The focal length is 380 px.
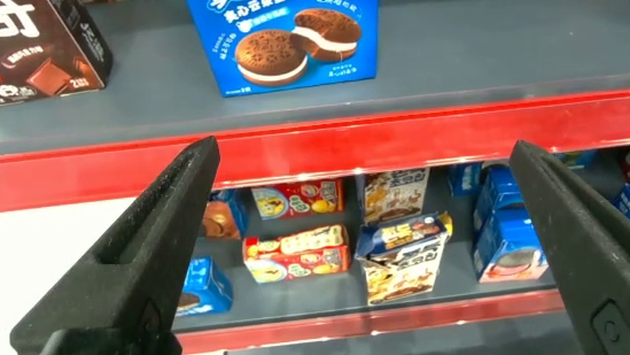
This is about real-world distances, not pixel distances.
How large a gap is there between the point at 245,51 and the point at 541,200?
19.5 cm

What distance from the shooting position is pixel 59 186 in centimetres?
26.4

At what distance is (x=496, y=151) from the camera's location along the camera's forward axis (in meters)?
0.256

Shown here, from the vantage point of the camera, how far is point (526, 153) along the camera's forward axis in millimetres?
114

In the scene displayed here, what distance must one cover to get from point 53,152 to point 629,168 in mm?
797

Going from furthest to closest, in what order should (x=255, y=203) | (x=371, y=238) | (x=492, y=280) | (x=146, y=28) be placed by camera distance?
1. (x=255, y=203)
2. (x=492, y=280)
3. (x=371, y=238)
4. (x=146, y=28)

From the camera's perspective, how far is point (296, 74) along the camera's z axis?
0.844 feet

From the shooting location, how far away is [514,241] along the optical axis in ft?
1.580

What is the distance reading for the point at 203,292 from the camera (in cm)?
53.4

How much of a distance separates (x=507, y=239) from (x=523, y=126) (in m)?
0.283

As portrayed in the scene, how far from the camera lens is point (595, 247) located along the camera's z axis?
81 mm

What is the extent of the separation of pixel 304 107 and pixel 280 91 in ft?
0.084

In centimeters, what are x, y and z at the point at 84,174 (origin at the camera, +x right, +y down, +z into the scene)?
(-15.4, -0.2, 26.0)

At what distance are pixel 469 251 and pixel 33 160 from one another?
22.61 inches

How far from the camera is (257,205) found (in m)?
0.648

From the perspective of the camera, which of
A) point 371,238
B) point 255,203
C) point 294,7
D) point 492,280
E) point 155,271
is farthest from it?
point 255,203

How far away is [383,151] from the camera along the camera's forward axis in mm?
256

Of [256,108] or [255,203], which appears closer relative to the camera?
[256,108]

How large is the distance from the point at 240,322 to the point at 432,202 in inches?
14.65

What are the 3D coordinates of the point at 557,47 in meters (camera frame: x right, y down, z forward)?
(0.180, -0.096, 0.266)

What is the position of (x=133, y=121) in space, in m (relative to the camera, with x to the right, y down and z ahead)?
(-0.123, -0.038, 0.261)

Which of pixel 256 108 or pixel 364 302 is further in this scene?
pixel 364 302
